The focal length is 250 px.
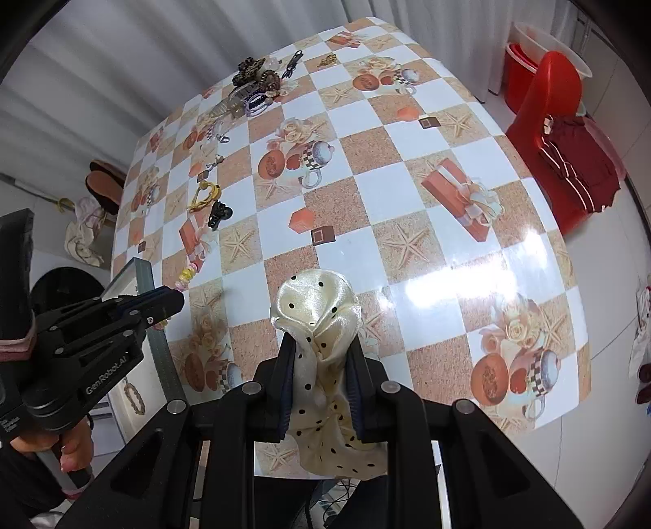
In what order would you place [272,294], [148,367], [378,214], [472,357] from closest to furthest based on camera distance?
[472,357], [378,214], [272,294], [148,367]

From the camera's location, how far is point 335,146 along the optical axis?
0.938 ft

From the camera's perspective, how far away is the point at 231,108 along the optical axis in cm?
35.2

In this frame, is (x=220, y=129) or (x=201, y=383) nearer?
(x=201, y=383)

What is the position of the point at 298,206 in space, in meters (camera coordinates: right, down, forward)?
(-0.024, -0.083, 0.284)

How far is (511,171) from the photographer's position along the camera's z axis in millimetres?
202

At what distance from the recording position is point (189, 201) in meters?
0.353

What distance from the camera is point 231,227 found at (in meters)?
0.311

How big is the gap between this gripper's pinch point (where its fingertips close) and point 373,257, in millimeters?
140

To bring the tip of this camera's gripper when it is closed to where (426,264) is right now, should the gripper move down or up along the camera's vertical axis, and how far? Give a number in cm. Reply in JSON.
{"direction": "up", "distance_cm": 4.9}

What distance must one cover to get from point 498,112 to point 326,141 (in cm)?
112.1

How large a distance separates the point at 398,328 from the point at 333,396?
134 mm

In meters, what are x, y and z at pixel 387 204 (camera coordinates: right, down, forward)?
(0.073, -0.078, 0.251)

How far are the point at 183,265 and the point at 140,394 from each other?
243 mm

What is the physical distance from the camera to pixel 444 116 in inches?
9.58

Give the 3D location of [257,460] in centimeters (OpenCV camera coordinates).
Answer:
(-7.4, 22.0, 23.7)

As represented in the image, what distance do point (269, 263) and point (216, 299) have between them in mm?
86

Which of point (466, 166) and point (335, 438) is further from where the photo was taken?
point (466, 166)

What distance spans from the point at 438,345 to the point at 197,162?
45.0cm

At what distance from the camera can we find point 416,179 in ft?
0.806

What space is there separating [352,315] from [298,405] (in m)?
0.050

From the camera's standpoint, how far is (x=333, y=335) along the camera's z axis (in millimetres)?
114

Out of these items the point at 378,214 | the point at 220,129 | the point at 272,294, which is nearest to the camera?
the point at 378,214

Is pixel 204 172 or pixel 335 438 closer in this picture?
pixel 335 438

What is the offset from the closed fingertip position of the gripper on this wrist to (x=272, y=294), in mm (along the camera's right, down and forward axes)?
(-53, -18, 144)

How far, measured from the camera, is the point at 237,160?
1.101 feet

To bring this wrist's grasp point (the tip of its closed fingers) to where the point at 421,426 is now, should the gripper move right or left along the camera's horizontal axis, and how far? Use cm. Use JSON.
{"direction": "right", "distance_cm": 2.7}
